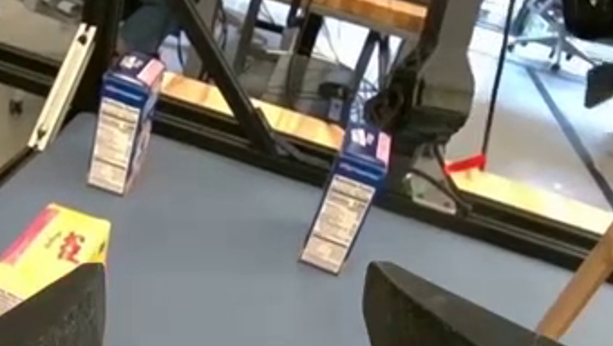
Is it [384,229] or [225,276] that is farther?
[384,229]

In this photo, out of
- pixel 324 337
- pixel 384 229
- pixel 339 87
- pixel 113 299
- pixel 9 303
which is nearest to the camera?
pixel 9 303

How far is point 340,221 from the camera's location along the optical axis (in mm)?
526

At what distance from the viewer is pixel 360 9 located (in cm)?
148.6

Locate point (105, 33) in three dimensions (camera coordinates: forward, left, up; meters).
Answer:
(0.609, 0.215, 0.151)

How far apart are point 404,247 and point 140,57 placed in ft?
1.070

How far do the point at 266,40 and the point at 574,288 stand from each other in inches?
96.52

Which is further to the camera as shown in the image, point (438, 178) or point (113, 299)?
point (438, 178)

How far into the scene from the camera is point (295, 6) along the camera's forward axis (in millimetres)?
1472

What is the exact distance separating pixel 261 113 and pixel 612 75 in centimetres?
34.3

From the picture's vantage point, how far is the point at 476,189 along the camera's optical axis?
751 millimetres

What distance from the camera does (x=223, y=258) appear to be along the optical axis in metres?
0.524

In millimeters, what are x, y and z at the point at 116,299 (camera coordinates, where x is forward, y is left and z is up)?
(438, 148, -99)

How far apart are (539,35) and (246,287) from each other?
3932 millimetres

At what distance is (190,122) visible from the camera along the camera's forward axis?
678 mm

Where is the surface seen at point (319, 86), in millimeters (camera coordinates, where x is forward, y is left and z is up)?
(2491, -40, 358)

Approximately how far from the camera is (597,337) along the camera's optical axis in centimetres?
60.6

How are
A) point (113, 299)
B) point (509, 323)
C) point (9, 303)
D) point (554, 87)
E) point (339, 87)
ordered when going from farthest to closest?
point (554, 87)
point (339, 87)
point (113, 299)
point (9, 303)
point (509, 323)

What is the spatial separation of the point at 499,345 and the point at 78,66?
1.962 ft

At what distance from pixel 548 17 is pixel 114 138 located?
3.924 metres

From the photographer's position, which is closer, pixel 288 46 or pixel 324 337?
pixel 324 337

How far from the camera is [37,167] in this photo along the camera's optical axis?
0.542 m

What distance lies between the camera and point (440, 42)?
2.064ft
